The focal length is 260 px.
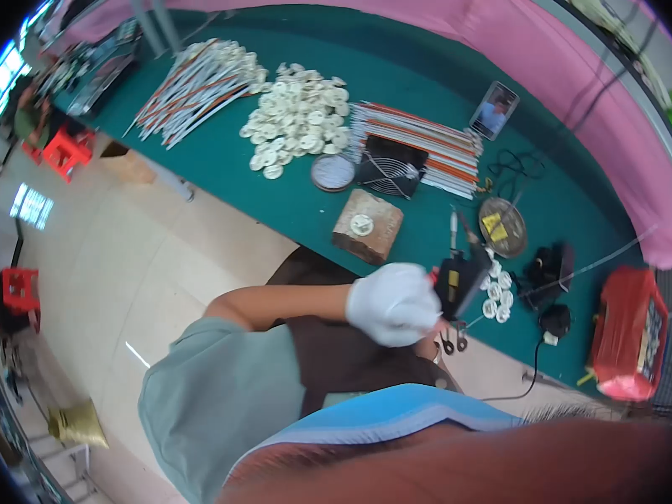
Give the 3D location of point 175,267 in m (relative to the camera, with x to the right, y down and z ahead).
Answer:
(-0.827, 0.075, 1.145)

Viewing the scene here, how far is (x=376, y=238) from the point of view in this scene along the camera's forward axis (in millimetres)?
447

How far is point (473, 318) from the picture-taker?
0.464 m

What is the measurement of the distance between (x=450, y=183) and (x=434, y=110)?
1.190 feet

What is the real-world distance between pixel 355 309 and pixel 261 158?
392 mm

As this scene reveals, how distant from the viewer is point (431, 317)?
0.244 meters

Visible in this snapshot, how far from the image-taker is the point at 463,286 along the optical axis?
0.292 metres

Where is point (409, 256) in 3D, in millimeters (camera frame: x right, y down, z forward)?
(152, 9, 518)

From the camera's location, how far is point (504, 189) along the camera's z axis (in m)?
0.536

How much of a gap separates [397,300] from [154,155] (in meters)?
0.697

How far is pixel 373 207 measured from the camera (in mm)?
468

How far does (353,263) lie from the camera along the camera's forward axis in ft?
1.592

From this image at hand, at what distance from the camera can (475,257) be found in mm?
273

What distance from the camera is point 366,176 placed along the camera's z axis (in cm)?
50.4

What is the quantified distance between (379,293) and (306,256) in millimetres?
377

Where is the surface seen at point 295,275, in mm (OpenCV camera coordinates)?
(-86, 50, 552)

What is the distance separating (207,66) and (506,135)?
0.887 meters

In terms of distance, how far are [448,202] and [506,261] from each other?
0.195 meters
